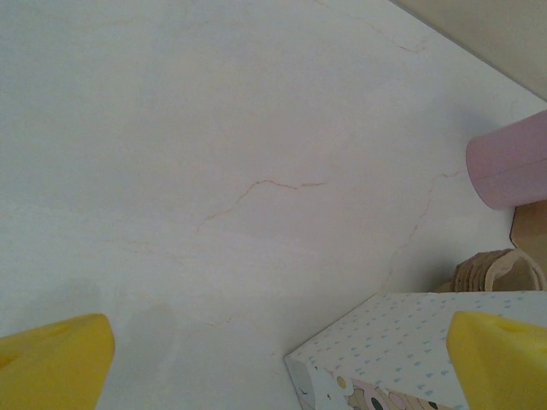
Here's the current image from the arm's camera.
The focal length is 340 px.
1. Is the distance from the camera to the spot at pixel (374, 229) smaller than the distance from the camera to the spot at pixel (60, 157)?
(A) No (B) Yes
A
2. Distance of the spot at pixel (420, 336) from camera < 4 inches?
(A) Yes (B) No
B
3. How much is the distance from the spot at pixel (420, 336) to the spot at pixel (134, 135)?
(A) 12.3 inches (B) 6.2 inches (C) 8.7 inches
C
4. Camera-to-spot at pixel (134, 135) range?
(A) 9.1 inches (B) 4.2 inches
A
5. Camera distance of the spot at pixel (452, 120)?
(A) 17.7 inches (B) 27.7 inches
A
